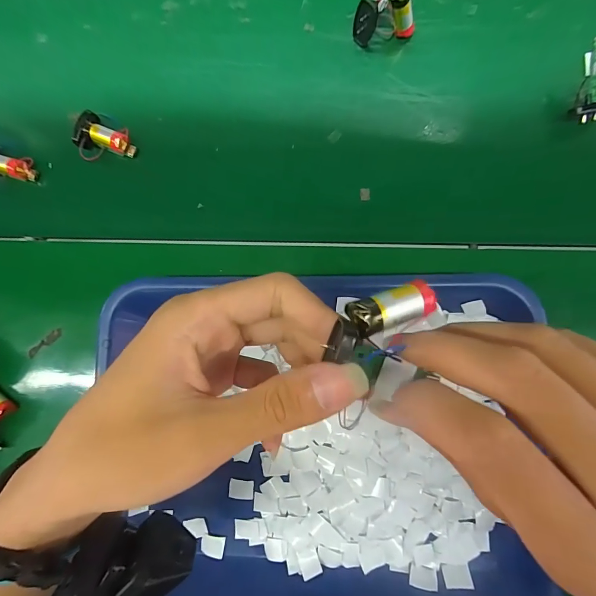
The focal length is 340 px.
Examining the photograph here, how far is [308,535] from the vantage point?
0.840 ft

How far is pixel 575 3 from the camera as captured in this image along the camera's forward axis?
11.19 inches

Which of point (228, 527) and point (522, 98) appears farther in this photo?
point (522, 98)

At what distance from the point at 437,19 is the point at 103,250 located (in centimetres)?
51.8

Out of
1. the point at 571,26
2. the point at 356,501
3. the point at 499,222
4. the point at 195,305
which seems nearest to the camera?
the point at 195,305

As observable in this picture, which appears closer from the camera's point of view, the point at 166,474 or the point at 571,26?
the point at 166,474

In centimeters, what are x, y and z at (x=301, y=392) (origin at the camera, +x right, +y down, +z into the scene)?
(0.1, 3.3, 11.4)

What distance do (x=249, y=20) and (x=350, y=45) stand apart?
0.099 meters

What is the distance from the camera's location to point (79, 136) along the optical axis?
1.059 ft

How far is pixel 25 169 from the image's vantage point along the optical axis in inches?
13.28

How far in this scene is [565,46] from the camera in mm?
288

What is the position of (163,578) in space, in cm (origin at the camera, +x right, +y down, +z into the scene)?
(-6.2, 13.1, 15.5)

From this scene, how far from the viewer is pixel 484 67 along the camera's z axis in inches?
12.06

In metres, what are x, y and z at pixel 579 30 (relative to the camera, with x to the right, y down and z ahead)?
(0.239, -0.225, 0.285)

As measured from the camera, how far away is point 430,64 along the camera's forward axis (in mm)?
311

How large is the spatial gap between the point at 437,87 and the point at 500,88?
0.191 feet

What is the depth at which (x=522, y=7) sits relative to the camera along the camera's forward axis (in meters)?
0.294

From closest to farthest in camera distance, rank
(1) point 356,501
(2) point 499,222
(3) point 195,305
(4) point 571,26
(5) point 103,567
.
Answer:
(3) point 195,305 < (5) point 103,567 < (1) point 356,501 < (4) point 571,26 < (2) point 499,222

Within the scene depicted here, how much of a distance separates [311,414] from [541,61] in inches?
14.51

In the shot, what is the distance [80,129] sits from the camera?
32.1cm

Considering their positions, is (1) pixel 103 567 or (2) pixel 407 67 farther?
(2) pixel 407 67

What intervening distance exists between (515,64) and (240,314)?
1.129 feet
